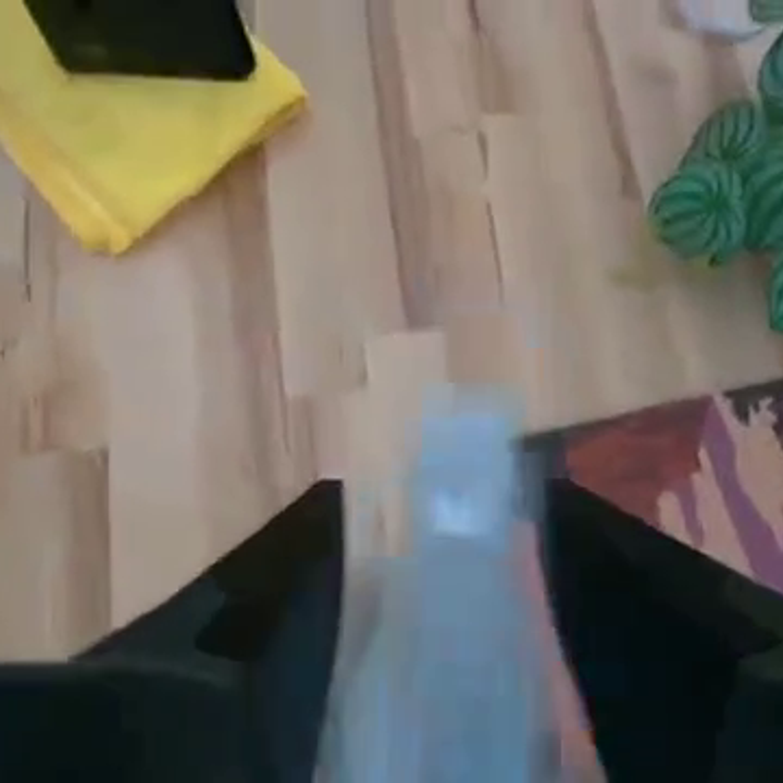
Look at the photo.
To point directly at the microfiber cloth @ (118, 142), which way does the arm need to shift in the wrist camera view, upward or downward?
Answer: up
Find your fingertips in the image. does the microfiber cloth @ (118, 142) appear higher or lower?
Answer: higher
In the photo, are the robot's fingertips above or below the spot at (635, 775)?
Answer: above
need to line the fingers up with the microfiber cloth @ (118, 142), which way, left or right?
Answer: left
